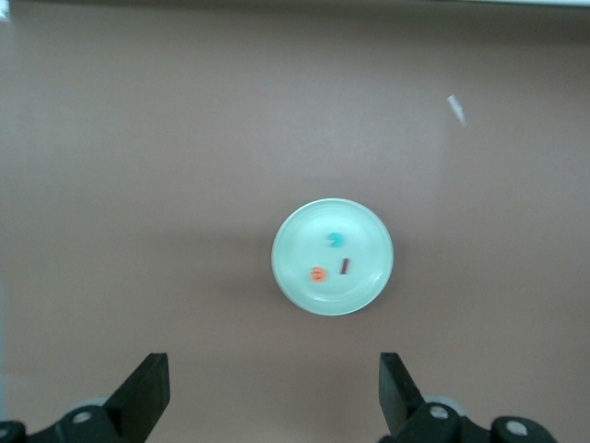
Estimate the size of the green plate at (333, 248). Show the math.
Actual size ≈ 20.0 cm
Opposite edges: (272, 257), (393, 257)
Size in the image = 393 - 272 = 121 px
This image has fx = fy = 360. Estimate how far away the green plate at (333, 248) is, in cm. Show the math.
Distance = focal length * actual size / size in the image = 360 * 20.0 / 121 = 59.5 cm
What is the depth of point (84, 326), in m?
0.66
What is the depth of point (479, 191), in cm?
59.1
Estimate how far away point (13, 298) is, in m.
0.66
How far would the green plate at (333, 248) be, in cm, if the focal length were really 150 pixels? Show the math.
Distance = focal length * actual size / size in the image = 150 * 20.0 / 121 = 24.8 cm
